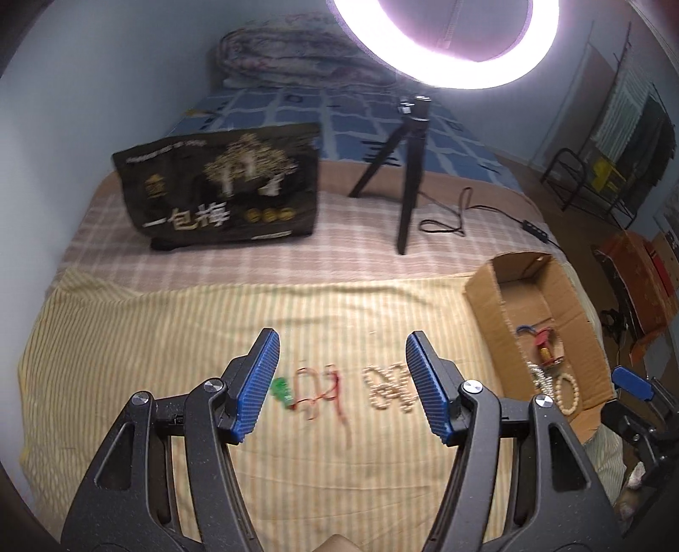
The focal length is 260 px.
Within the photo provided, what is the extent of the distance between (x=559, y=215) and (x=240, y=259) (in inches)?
73.31

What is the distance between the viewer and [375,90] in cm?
86.1

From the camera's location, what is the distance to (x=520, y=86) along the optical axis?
3.683ft

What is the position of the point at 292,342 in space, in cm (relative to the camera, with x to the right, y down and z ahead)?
(-4.8, 7.4, 25.0)

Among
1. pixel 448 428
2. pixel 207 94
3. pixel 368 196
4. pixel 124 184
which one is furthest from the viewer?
pixel 207 94

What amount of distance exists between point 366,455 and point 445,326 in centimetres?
16.7

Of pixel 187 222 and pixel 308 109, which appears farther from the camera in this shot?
pixel 308 109

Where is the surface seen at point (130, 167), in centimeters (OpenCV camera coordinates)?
(-22.7, -10.9, 19.9)

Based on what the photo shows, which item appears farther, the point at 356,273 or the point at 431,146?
the point at 431,146

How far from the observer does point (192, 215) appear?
265mm

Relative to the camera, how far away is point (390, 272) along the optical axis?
32.4 centimetres

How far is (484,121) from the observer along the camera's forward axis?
140.0 cm

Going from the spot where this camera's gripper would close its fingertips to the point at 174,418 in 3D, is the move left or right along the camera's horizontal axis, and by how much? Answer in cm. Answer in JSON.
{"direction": "left", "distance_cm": 5.2}

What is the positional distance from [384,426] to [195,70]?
1034 millimetres

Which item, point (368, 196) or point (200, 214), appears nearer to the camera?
point (200, 214)

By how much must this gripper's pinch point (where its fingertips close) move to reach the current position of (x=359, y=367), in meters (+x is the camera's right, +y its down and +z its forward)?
(0.019, 0.062, 0.114)

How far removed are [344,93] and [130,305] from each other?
94.1 cm

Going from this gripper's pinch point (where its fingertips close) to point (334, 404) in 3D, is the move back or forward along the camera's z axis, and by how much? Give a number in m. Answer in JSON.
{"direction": "forward", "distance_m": 0.089}

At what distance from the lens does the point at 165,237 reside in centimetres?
27.5

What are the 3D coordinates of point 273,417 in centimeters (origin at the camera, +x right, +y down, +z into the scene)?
(-6.0, 13.4, 20.4)

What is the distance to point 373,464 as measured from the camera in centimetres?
18.7

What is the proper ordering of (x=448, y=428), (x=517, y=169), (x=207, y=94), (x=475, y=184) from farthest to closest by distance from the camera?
1. (x=517, y=169)
2. (x=207, y=94)
3. (x=475, y=184)
4. (x=448, y=428)

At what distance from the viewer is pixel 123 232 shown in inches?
11.55

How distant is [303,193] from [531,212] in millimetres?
549

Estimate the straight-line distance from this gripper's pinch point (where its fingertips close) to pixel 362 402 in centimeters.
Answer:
13.2

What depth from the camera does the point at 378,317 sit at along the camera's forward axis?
10.95 inches

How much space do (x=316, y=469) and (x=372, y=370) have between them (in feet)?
0.369
